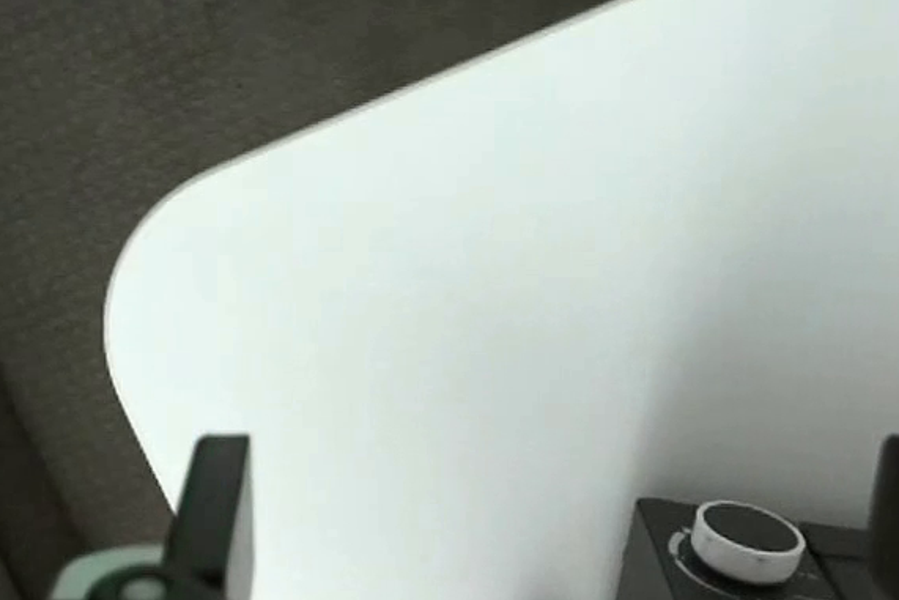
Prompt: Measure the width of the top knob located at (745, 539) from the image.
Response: My estimate is 1.6in.

